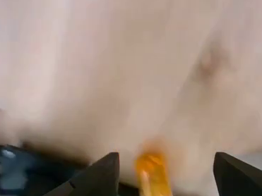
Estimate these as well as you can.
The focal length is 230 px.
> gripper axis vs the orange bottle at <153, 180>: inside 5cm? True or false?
False
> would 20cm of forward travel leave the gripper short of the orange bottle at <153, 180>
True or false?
False
